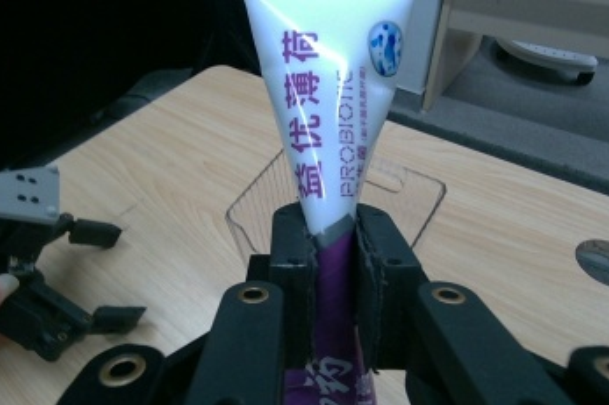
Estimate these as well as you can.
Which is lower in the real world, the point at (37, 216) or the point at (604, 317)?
It's the point at (604, 317).
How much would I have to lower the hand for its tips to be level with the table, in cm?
The tips are 19.4 cm up.
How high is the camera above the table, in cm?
The camera is at 28.2 cm.
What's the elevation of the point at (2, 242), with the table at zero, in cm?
It's 9.5 cm up.
